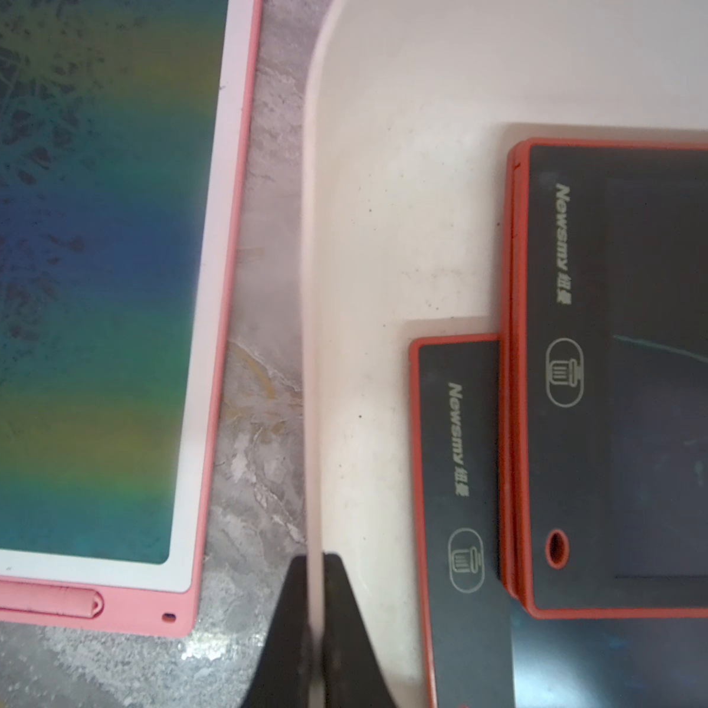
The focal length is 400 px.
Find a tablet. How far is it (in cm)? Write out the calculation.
Position in the image: (697, 264)
Edge pixels: (694, 146), (694, 615)
Size in the image = 615 - 146 = 469 px
Real size ≈ 14.8 cm
Distance = focal length * real size / size in the image = 400 * 14.8 / 469 = 12.6 cm
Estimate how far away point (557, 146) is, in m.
0.136
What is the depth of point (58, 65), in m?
0.142
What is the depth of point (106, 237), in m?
0.142
